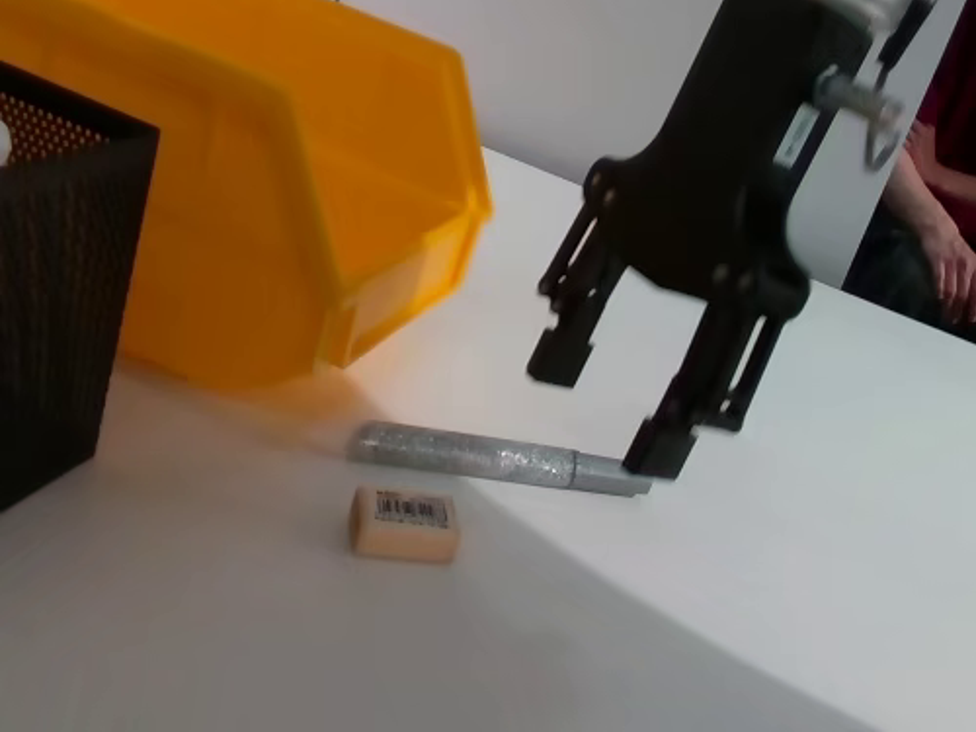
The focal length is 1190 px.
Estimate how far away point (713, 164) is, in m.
0.333
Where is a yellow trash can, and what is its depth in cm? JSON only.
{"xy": [254, 205], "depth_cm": 39.0}
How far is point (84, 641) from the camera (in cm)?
30.2
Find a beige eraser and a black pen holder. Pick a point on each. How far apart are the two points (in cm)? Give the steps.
Beige eraser: at (403, 522), depth: about 37.1 cm
Black pen holder: at (49, 301), depth: about 31.6 cm
Difference in the image plane: about 10.9 cm
Depth difference = 37.1 - 31.6 = 5.5 cm
Straight-line distance = sqrt(difference in the image plane^2 + depth difference^2) = sqrt(10.9^2 + 5.5^2) = 12.2 cm
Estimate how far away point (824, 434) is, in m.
0.569
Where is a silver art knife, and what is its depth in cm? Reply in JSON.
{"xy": [469, 453], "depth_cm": 42.7}
